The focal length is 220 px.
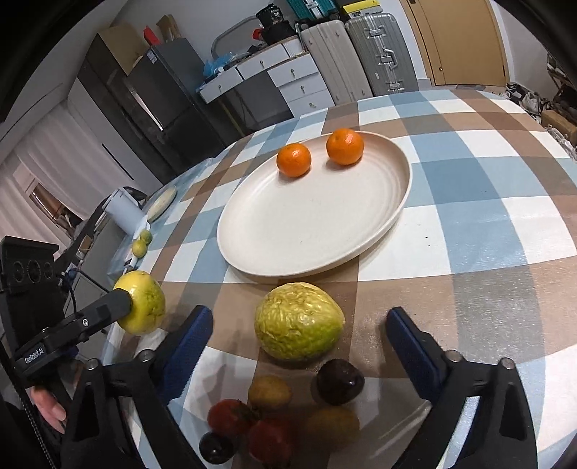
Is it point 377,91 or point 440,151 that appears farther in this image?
point 377,91

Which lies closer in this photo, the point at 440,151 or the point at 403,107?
the point at 440,151

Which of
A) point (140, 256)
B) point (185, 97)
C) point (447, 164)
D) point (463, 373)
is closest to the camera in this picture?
point (463, 373)

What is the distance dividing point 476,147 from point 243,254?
276mm

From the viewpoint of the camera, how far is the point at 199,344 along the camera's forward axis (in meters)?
0.092

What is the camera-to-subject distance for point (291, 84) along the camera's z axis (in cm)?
129.8

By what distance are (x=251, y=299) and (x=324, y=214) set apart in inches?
3.91

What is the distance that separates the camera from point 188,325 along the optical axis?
88mm

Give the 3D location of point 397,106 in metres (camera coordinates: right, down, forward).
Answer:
(0.166, -0.241, 0.288)

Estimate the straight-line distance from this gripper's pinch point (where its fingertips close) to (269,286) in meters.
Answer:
0.057

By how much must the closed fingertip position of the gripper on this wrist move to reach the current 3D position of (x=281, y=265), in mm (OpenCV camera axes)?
(-16, -24, 53)

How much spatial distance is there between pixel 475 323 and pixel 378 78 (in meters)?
1.636

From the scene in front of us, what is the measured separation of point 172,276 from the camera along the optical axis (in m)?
0.263

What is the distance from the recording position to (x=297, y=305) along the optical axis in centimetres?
10.7

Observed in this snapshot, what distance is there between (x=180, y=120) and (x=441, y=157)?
2.209 m

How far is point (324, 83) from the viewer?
49.07 inches

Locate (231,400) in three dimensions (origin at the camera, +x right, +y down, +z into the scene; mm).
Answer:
(-43, 96, 113)

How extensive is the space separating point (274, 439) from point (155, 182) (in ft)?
10.834

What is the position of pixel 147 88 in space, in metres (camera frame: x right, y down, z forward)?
(-1.423, -1.517, 1.284)

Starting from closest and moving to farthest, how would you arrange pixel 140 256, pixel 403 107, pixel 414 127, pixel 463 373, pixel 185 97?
pixel 463 373 → pixel 414 127 → pixel 403 107 → pixel 140 256 → pixel 185 97

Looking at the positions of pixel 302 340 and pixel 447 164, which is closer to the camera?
pixel 302 340

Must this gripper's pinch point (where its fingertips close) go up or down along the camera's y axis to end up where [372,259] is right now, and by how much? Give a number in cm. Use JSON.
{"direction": "up", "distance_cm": 2.9}

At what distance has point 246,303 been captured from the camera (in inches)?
7.08

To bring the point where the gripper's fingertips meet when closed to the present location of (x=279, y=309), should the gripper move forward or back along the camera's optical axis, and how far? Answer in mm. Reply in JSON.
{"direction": "back", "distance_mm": 21}

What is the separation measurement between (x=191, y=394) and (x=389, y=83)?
173.7 centimetres

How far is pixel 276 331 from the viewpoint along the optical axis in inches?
4.06

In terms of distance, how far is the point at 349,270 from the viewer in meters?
0.156
